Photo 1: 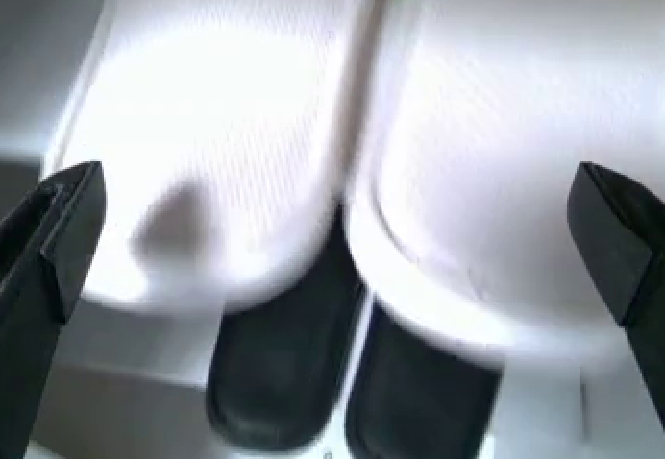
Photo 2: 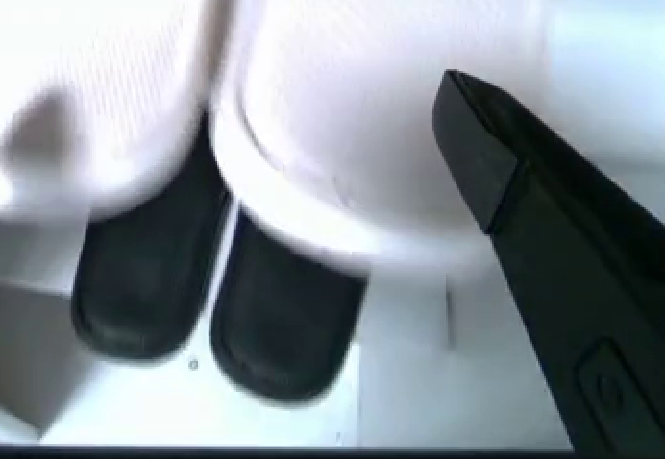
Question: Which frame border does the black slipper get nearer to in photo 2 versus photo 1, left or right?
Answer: Left.

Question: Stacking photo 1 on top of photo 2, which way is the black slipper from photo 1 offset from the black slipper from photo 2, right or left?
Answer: Right.

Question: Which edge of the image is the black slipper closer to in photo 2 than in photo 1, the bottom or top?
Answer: Top.

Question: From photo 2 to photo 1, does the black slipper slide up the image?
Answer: No.

